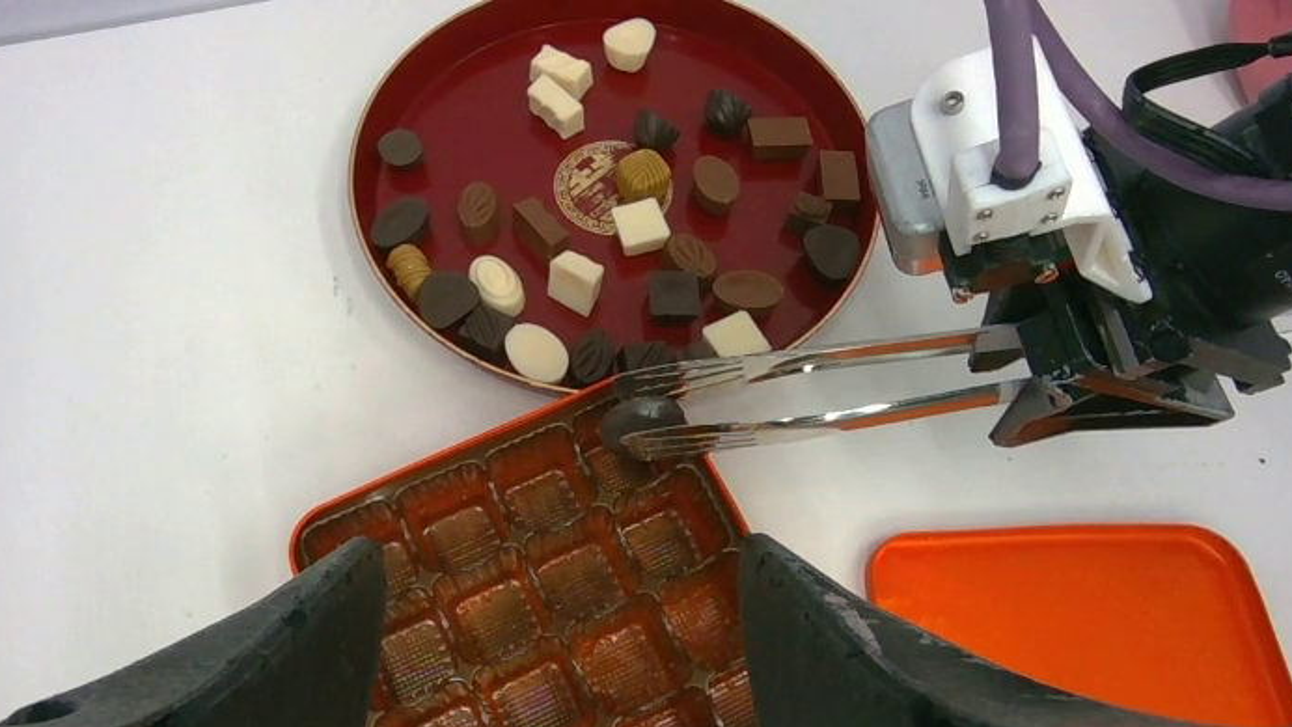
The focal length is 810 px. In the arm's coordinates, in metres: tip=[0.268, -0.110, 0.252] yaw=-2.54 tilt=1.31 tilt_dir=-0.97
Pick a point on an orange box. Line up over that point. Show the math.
Orange box: at (550, 636)
Where the gripper would land: (566, 696)
Offset right in the image ~ -0.007 m
Offset up in the image ~ 0.024 m
Image right, in the arm's axes = (cos(yaw), sin(yaw)) = (cos(-2.54), sin(-2.54)) = (-0.824, -0.566)
Image up, in the arm's axes = (-sin(yaw), cos(yaw)) = (0.566, -0.824)
Move = offset right * image right + offset up * image up = -0.007 * (-0.824, -0.566) + 0.024 * (0.566, -0.824) = (0.019, -0.016) m
Goal = tip + move = (0.268, -0.110) + (0.019, -0.016) = (0.287, -0.126) m
Distance to move = sqrt(0.019**2 + (-0.016)**2) = 0.025 m
Lined up to begin with (within 0.02 m)? 0.025 >= 0.02, so no
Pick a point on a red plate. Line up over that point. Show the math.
Red plate: at (476, 96)
Where the gripper would land: (566, 696)
Offset right in the image ~ -0.054 m
Offset up in the image ~ 0.362 m
Image right, in the arm's axes = (cos(yaw), sin(yaw)) = (cos(-2.54), sin(-2.54)) = (-0.824, -0.566)
Image up, in the arm's axes = (-sin(yaw), cos(yaw)) = (0.566, -0.824)
Move = offset right * image right + offset up * image up = -0.054 * (-0.824, -0.566) + 0.362 * (0.566, -0.824) = (0.249, -0.268) m
Goal = tip + move = (0.268, -0.110) + (0.249, -0.268) = (0.517, -0.378) m
Distance to move = sqrt(0.249**2 + (-0.268)**2) = 0.366 m
Lined up to begin with (within 0.02 m)? 0.366 >= 0.02, so no
